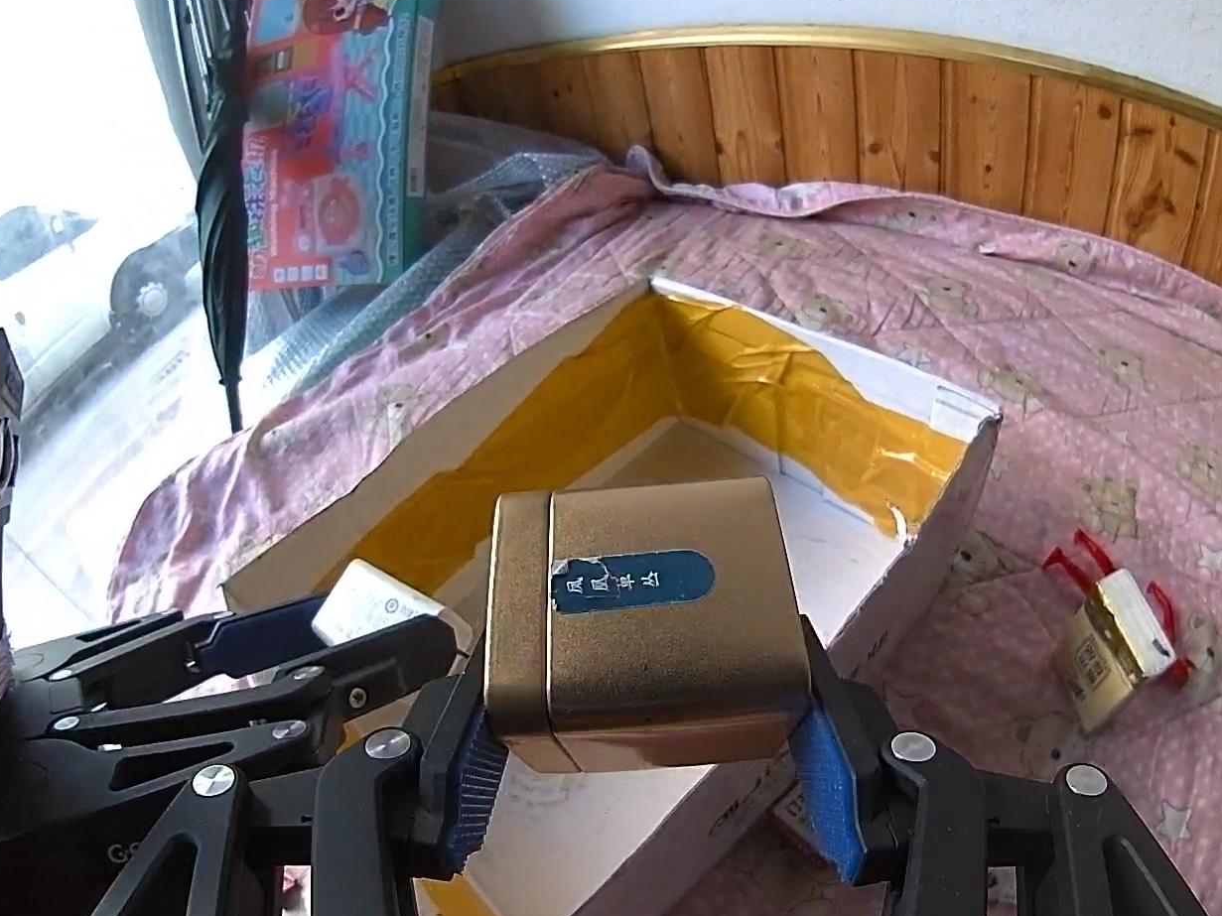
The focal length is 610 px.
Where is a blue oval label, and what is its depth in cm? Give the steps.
Location: (654, 579)
Opposite edges: (551, 588), (714, 571)
Apparent size = √((714 − 551)² + (588 − 571)²) = 164 px
True size ≈ 2.7 cm
Distance from the camera = focal length × true size ÷ apparent size = 610 × 2.7 ÷ 164 = 10.0 cm
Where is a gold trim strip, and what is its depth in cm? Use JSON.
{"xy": [682, 36], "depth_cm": 58.0}
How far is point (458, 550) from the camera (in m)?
0.348
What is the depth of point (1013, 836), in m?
0.060
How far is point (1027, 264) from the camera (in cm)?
50.4
